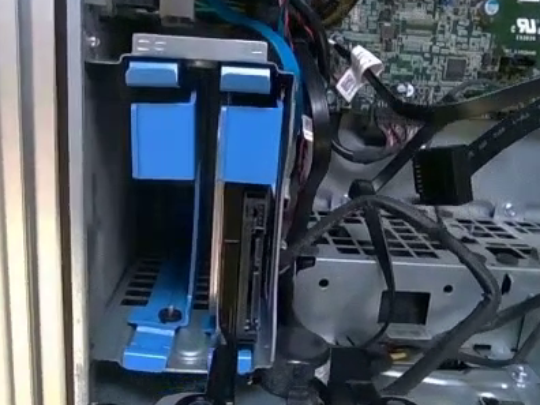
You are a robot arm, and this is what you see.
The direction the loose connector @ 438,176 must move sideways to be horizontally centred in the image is left.
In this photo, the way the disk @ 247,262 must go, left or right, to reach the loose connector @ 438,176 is right.
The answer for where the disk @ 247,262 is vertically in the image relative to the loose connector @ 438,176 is down.
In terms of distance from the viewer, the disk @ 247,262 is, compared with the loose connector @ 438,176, farther.
